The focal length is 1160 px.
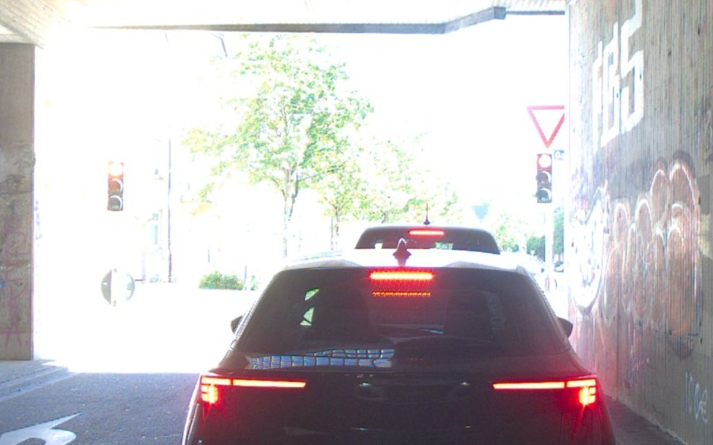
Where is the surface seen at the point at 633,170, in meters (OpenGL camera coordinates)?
(2.73, 0.49, -11.26)

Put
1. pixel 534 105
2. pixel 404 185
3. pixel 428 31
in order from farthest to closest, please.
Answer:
pixel 404 185 → pixel 534 105 → pixel 428 31

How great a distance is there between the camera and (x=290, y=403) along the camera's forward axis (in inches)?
170

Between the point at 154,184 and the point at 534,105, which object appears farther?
the point at 154,184

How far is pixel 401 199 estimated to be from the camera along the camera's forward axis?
7806 centimetres

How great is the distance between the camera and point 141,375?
49.3 feet

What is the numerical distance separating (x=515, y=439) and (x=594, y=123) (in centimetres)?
975

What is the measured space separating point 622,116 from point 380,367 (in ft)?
26.7

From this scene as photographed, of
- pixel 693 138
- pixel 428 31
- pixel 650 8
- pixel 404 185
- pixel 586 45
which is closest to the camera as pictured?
pixel 693 138

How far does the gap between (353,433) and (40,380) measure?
34.0 ft

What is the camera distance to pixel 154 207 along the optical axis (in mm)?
59785

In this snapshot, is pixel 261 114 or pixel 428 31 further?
pixel 261 114

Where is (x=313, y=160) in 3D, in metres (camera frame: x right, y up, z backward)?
(-2.09, 2.87, -56.89)

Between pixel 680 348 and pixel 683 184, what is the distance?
1.27 meters

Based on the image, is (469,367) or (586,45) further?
(586,45)

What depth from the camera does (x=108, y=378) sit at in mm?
14482

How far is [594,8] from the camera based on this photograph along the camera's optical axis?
1359 centimetres

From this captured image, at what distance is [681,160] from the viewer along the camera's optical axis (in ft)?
30.4

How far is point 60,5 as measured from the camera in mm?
16277

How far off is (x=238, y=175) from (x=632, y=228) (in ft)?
164

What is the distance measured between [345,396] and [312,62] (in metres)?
51.5

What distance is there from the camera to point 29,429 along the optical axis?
33.6ft

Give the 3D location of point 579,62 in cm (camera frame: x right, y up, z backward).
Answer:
(288, 198, -1487)
